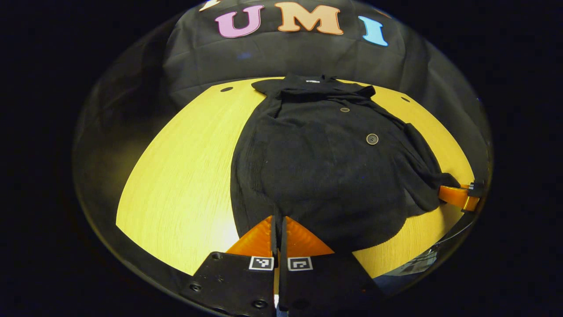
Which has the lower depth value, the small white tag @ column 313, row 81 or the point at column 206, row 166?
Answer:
the point at column 206, row 166
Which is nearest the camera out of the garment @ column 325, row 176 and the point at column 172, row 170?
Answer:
The garment @ column 325, row 176 is closer to the camera.
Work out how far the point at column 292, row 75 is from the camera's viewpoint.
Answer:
The camera is 428 mm from the point at column 292, row 75.
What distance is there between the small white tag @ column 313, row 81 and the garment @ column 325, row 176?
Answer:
Close to 424 mm.
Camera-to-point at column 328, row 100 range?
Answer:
295 mm or so.
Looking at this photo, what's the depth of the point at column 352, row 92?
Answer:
The point at column 352, row 92 sits about 289 mm away.
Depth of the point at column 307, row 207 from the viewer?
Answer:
Its depth is about 140 mm.
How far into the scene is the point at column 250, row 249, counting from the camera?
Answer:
I'd estimate 79 mm.
